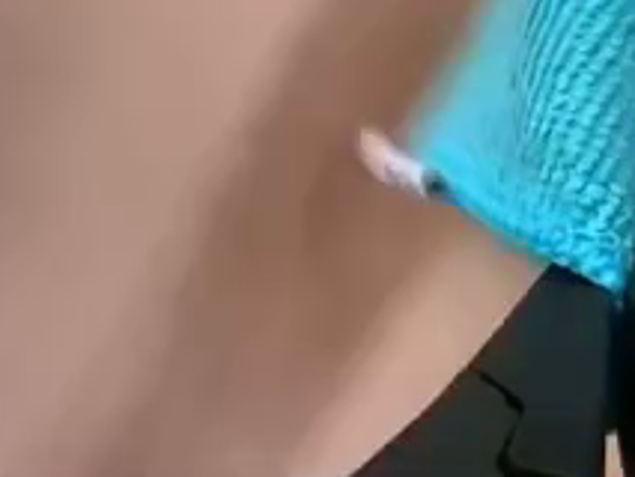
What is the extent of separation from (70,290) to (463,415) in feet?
0.431

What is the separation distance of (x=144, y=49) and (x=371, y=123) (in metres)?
0.042

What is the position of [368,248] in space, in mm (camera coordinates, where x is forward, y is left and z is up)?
(182, -10, -2)

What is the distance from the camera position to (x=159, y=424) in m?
0.192

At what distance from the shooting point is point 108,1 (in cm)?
17.7

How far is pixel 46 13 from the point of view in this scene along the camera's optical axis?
0.178 metres

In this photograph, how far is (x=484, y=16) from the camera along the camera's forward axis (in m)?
0.171

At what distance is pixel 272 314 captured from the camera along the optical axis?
0.186 metres

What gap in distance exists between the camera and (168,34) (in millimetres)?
177

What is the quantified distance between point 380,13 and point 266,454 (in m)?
0.085

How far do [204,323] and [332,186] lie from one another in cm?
3.4

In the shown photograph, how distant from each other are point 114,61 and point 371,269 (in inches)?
2.30

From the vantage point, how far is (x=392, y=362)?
18.6 centimetres

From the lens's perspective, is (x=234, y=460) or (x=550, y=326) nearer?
(x=550, y=326)

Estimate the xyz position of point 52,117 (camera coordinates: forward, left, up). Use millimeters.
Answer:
(182, 45, 22)

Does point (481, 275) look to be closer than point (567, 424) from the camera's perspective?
No

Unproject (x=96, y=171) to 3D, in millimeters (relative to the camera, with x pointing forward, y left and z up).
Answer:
(183, 38, 12)

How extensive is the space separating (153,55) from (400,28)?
44 mm

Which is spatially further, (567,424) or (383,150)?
(383,150)

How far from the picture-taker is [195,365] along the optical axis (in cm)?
18.9

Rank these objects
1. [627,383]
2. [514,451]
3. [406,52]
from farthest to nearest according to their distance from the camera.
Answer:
[406,52] > [627,383] > [514,451]

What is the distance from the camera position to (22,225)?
0.186m

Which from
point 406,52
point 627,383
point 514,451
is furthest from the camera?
point 406,52
